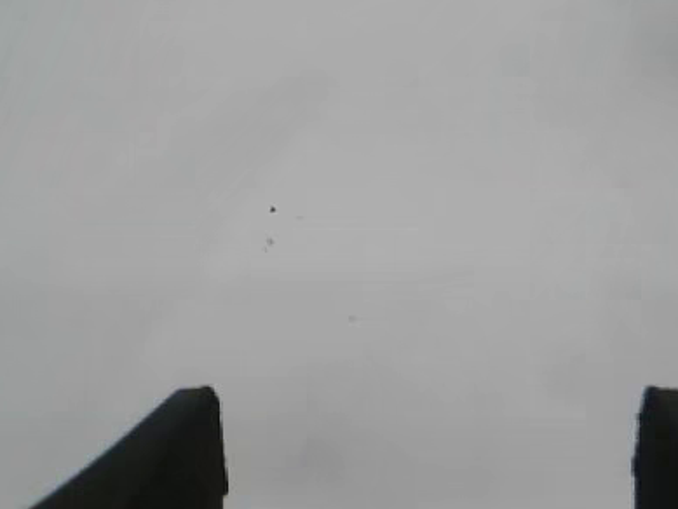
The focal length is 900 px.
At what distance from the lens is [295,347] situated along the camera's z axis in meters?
0.395

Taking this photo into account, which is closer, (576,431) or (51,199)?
(576,431)

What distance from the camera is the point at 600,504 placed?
33.7 centimetres

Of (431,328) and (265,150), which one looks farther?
(265,150)

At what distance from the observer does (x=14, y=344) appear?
41.5 centimetres

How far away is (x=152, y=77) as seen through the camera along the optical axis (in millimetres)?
508

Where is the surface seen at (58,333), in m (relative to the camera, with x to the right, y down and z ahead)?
(-0.123, 0.035, 0.416)

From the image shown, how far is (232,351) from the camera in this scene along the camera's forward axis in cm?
39.9

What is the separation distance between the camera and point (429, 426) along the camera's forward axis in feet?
1.199

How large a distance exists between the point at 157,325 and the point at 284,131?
0.124 meters

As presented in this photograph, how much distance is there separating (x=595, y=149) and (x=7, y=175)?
0.296 m

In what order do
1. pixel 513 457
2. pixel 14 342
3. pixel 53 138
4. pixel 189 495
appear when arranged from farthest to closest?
1. pixel 53 138
2. pixel 14 342
3. pixel 513 457
4. pixel 189 495

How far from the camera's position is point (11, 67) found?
1.723 feet

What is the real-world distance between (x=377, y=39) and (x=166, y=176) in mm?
142

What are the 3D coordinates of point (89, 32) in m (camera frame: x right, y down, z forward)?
(-0.142, -0.128, 0.536)

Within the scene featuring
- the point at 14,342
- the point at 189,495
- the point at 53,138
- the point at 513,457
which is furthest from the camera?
the point at 53,138

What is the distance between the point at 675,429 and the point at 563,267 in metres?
0.305

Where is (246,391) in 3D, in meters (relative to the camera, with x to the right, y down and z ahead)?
(-0.039, 0.058, 0.387)

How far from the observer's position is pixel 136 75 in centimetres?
50.9

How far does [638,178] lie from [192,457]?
0.361m

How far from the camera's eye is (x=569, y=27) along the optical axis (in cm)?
49.5

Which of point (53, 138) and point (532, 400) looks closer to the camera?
point (532, 400)

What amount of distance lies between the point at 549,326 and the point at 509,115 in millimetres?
128
